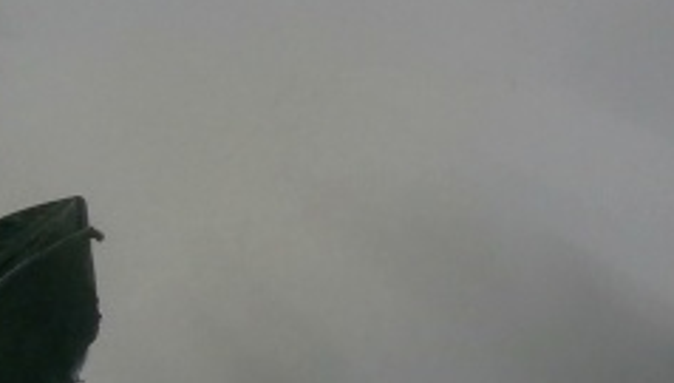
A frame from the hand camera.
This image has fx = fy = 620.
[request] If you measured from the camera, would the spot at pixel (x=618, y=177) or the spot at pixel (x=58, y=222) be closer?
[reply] spot at pixel (x=58, y=222)
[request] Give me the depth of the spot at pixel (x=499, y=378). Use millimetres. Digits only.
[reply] 154
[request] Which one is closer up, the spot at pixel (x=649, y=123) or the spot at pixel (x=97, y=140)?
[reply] spot at pixel (x=649, y=123)
